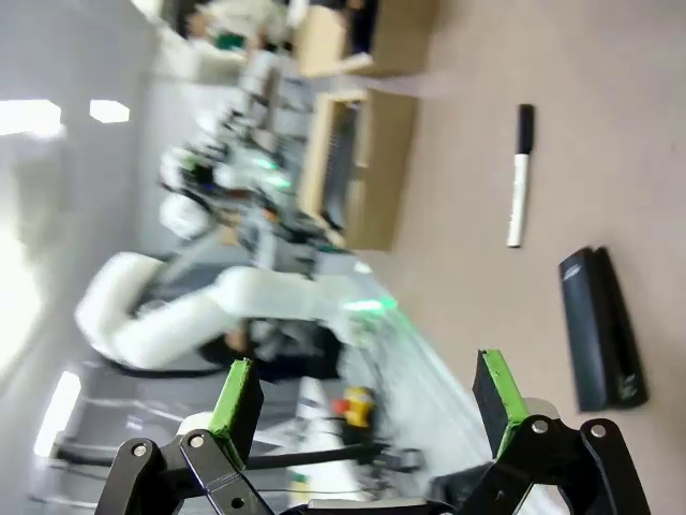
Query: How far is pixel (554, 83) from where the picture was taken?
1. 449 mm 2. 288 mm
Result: 2.
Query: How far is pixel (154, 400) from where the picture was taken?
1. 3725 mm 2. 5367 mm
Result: 1.
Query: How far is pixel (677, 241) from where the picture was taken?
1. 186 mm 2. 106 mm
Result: 1.
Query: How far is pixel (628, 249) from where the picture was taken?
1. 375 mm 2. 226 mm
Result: 2.
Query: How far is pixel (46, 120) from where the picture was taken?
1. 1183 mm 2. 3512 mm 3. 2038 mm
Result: 3.
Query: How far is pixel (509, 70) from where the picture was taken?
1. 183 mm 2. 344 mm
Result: 2.
